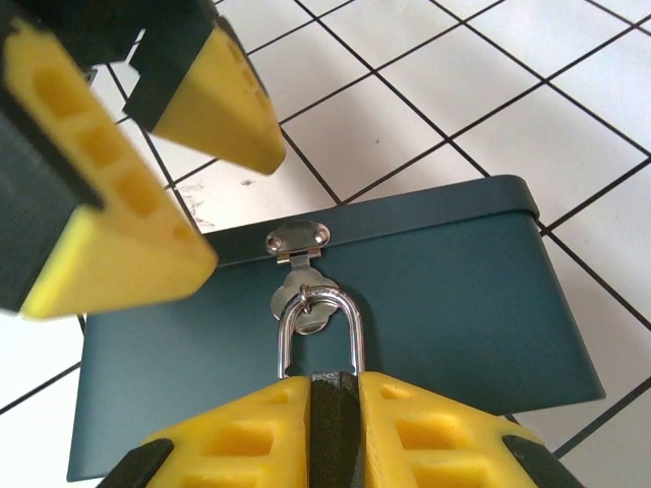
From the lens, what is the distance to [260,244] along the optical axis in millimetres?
140

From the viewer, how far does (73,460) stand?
0.123 metres

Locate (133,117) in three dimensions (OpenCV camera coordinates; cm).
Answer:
(-9.0, -6.1, 18.7)

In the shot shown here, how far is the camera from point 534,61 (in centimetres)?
33.6

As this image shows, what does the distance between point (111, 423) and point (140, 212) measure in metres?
0.077

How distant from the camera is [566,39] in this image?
343mm

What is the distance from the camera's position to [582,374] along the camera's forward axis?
114 millimetres

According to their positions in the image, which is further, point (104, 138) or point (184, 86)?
point (184, 86)

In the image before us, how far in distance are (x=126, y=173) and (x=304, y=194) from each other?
0.727 ft

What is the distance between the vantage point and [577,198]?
27.5 centimetres

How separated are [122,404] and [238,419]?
7.6 cm

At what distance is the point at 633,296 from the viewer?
0.241 meters

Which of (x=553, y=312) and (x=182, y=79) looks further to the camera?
(x=182, y=79)

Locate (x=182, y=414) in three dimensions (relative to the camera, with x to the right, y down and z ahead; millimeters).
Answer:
(-43, 50, 121)

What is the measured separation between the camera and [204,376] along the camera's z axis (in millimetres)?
125

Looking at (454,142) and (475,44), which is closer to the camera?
(454,142)

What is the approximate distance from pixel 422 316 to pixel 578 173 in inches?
9.10

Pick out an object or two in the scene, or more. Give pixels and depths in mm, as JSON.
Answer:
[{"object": "dark padlock", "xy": [336, 418], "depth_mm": 86}]
